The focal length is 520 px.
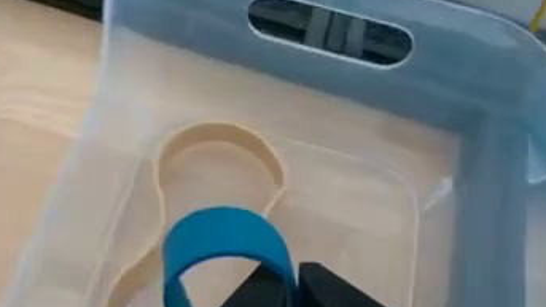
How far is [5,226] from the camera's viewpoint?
18.5 cm

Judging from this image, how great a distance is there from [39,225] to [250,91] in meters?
0.107

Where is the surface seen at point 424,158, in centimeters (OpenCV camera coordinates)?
(6.6, 0.3, 23.4)

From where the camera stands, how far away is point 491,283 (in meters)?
0.199

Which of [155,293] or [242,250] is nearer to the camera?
[242,250]

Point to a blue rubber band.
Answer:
(210,248)

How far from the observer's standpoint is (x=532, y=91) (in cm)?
22.6

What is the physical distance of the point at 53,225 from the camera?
18.8cm

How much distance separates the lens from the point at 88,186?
0.199m

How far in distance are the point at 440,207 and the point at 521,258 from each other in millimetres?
37

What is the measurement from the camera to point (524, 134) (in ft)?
0.744

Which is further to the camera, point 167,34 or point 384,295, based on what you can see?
point 167,34

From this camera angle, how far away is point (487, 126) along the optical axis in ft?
0.774

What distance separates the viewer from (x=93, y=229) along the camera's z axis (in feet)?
0.625

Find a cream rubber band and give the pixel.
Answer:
(210,158)

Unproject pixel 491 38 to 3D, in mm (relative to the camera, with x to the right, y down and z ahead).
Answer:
(82, -43, 205)

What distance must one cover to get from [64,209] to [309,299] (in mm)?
133

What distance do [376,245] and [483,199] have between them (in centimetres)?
5.1

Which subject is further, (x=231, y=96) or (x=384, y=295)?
(x=231, y=96)
